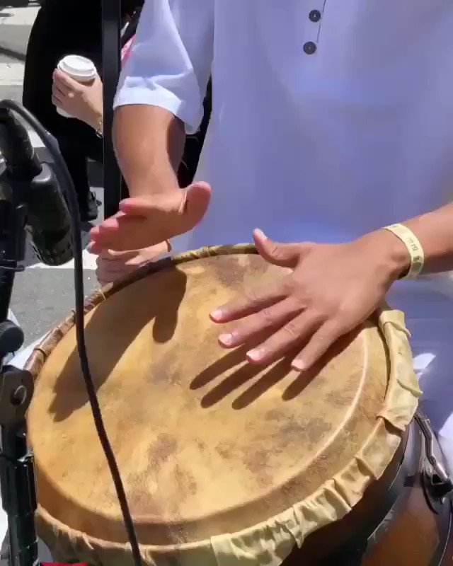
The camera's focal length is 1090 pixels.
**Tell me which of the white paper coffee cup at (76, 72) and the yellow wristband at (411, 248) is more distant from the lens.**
the white paper coffee cup

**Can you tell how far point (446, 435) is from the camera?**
114.6 cm

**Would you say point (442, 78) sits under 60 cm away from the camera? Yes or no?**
no

